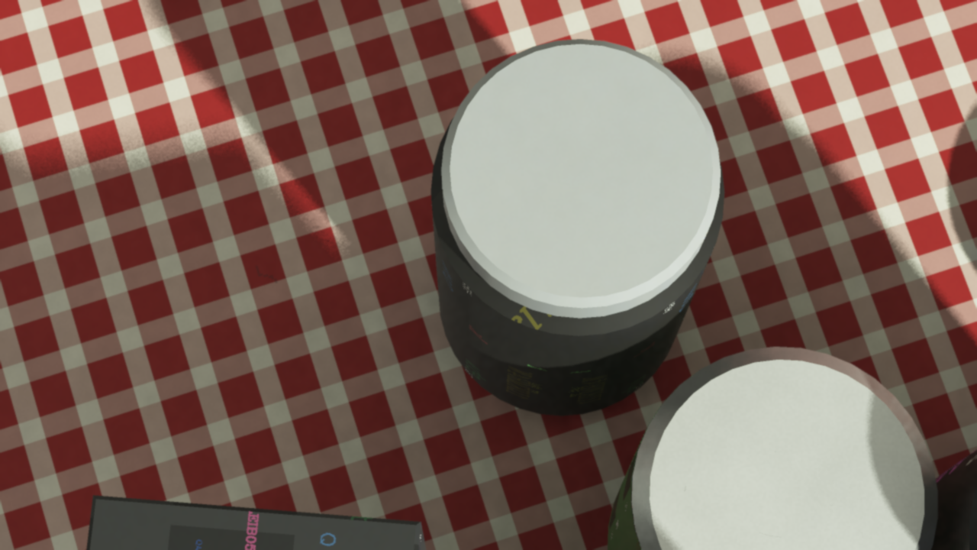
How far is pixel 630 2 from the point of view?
2.235ft

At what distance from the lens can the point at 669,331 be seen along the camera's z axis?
22.98 inches

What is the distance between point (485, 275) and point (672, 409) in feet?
0.190

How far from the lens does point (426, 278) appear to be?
0.661m

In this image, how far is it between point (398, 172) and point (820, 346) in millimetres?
135

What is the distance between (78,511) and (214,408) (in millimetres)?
48

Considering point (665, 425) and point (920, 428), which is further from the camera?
point (920, 428)

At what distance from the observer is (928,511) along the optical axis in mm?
537

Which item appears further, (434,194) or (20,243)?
(20,243)

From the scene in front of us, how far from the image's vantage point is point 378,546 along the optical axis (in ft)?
1.375

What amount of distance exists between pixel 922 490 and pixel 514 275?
112 mm

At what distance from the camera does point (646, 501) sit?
21.13 inches

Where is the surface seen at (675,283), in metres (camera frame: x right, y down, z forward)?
(0.045, 0.002, 0.536)

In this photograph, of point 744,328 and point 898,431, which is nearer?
point 898,431

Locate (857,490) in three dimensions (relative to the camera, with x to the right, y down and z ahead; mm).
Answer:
(88, 51, 537)

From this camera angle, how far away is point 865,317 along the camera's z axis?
65.9 centimetres

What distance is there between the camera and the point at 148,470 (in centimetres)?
64.8
